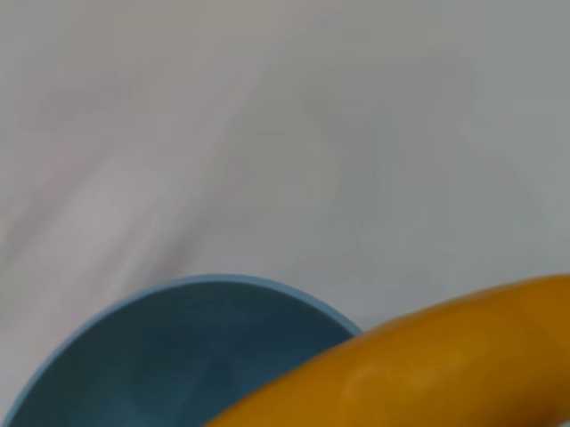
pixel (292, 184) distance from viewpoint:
31.4 cm
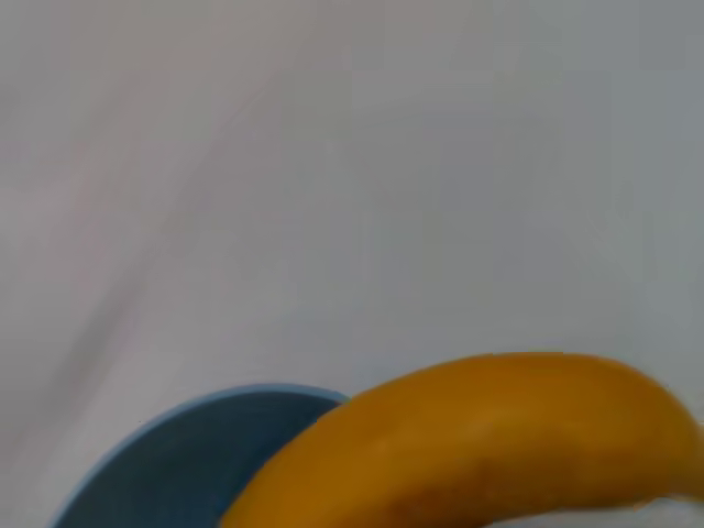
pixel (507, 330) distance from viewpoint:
27.1 cm
